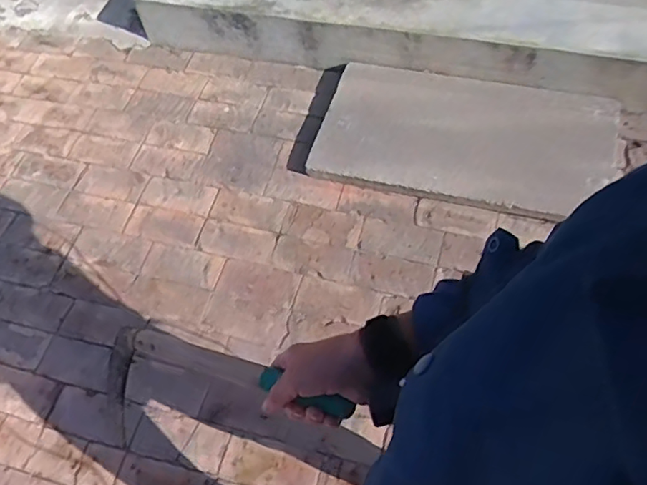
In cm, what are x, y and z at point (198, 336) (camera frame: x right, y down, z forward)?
(-34.5, 26.0, 159.0)

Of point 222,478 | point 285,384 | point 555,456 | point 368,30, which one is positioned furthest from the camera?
point 368,30

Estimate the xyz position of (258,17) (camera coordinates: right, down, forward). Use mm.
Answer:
(-222, -773, 1979)

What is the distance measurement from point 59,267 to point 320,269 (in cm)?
78.0

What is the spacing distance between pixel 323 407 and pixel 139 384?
110.6 centimetres

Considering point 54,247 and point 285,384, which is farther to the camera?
point 54,247

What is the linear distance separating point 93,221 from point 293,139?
695 millimetres

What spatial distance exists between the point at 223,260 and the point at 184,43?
0.95 metres

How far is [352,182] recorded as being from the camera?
1.80 metres

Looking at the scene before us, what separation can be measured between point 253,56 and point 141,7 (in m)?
0.44

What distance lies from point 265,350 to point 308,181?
0.58 meters

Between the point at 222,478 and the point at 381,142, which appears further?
the point at 381,142

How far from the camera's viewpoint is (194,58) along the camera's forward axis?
2.18 metres

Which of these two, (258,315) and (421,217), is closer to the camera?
(258,315)

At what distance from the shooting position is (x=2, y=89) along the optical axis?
215.4cm

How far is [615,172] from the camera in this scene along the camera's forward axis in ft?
5.89

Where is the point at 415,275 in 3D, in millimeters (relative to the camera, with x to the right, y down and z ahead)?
(264, 96, 1656)

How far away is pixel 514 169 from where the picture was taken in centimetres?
177.3

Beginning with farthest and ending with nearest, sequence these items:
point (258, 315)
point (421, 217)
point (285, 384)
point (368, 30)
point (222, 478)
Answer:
point (368, 30), point (421, 217), point (258, 315), point (222, 478), point (285, 384)

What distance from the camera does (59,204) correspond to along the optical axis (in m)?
1.85

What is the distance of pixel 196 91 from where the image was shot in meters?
2.10

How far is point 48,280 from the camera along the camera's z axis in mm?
1695

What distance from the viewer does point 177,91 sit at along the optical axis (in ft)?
6.77
